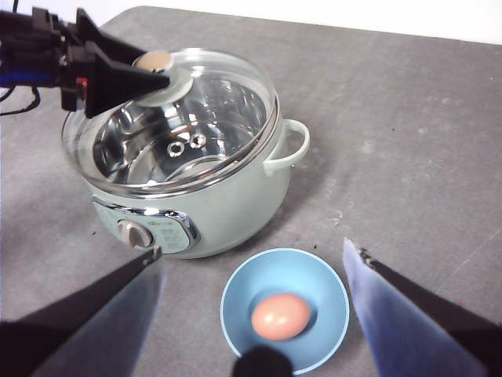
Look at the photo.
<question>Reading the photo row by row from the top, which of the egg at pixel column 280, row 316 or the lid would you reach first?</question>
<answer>the lid</answer>
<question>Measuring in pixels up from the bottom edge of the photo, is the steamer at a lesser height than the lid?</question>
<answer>yes</answer>
